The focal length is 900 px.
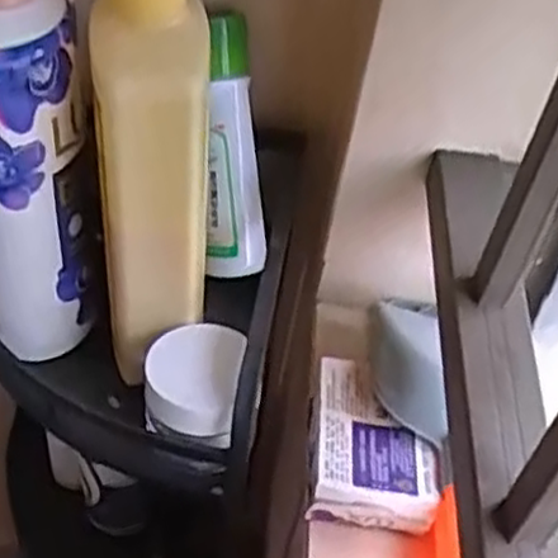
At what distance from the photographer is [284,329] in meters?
0.71

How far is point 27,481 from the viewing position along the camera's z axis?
1.00 metres

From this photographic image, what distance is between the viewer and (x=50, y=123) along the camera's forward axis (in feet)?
1.57

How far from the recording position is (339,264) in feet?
1.97

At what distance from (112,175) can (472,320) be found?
185mm

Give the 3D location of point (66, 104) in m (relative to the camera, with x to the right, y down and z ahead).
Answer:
(-0.113, -0.091, 0.482)

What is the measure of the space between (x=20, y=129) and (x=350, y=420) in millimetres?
239

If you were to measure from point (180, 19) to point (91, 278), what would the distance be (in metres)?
0.18

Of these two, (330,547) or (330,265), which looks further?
(330,265)

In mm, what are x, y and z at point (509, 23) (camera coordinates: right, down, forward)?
(125, -139, 549)

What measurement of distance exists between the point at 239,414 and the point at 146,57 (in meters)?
0.19

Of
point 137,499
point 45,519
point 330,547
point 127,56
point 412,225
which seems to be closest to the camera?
point 127,56

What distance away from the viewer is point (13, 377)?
54.7 cm

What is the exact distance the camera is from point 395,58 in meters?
0.51

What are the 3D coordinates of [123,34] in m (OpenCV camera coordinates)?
(-0.074, -0.114, 0.439)

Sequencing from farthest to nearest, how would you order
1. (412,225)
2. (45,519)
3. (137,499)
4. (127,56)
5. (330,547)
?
1. (45,519)
2. (137,499)
3. (412,225)
4. (330,547)
5. (127,56)

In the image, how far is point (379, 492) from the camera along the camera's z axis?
0.47 metres

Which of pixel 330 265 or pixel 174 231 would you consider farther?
pixel 330 265

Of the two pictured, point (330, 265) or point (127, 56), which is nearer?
point (127, 56)

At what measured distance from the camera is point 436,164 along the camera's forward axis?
0.53m

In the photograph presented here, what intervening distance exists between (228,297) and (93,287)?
0.353ft

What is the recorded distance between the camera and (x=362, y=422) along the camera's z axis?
0.51 metres

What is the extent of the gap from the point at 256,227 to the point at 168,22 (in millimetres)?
202
